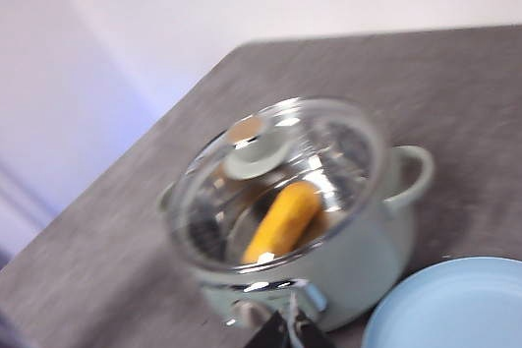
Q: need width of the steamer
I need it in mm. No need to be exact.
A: ~225 mm.
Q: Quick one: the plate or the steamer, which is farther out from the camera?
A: The steamer.
